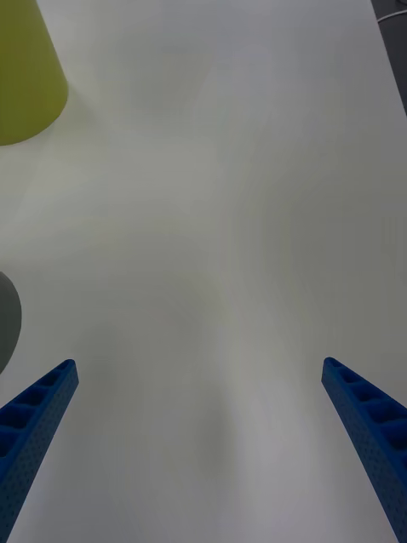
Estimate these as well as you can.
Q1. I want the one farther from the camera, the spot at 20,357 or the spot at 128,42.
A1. the spot at 128,42

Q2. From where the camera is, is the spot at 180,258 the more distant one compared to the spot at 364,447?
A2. yes

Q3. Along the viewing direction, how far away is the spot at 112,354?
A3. 325 millimeters

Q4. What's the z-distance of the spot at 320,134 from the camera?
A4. 400 millimeters

